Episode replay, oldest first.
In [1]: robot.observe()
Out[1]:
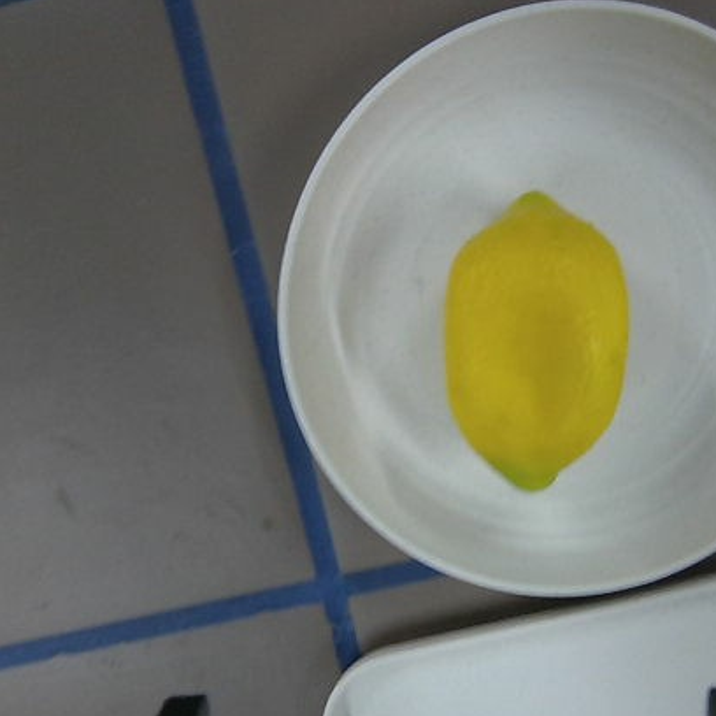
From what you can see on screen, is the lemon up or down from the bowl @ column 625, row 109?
Down.
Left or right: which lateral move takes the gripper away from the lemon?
Left.
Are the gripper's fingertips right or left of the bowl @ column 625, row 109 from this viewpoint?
Left.
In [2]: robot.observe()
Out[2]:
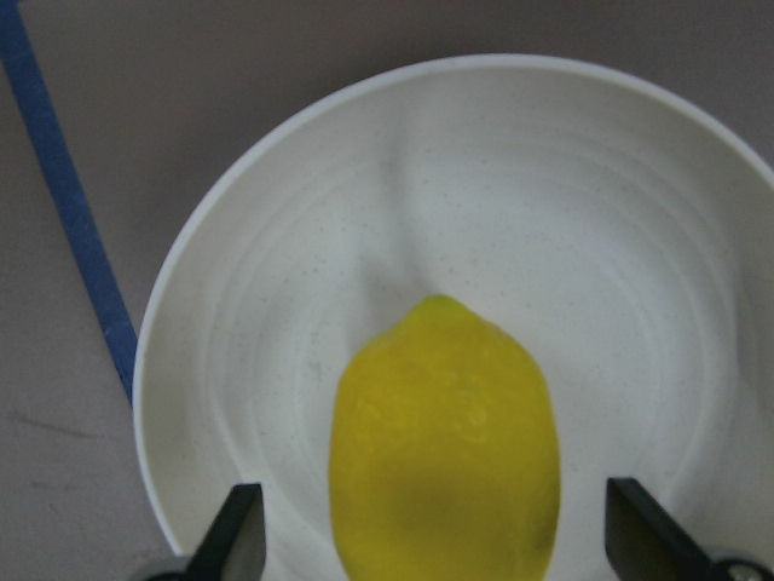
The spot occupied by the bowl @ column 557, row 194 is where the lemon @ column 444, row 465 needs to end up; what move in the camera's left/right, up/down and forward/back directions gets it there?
Right 3.7 cm, up 6.5 cm, forward 4.4 cm.
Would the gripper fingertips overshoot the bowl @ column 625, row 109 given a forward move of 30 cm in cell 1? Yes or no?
Yes.
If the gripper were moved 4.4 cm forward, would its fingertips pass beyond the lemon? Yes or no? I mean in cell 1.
No.
